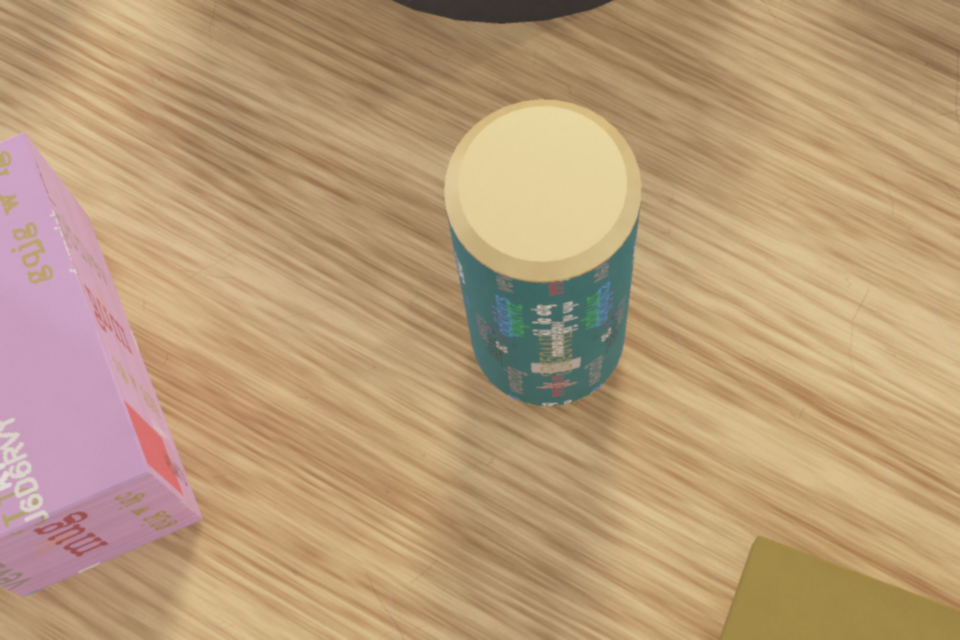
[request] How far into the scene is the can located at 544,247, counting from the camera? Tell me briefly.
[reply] 40.8 cm, roughly.
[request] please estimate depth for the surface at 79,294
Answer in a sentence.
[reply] The depth is 47.8 cm.
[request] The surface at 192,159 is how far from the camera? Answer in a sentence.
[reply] The depth is 57.0 cm.
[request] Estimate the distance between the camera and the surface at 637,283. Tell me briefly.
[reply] Roughly 54.5 cm from the viewpoint.
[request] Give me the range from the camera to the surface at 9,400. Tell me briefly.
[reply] Estimated at 46.9 cm.
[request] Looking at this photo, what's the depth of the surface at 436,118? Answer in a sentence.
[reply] It's 57.0 cm away.
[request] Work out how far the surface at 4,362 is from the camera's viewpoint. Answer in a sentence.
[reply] I'd say 47.2 cm.
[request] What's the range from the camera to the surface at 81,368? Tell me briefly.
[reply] Approximately 47.1 cm.
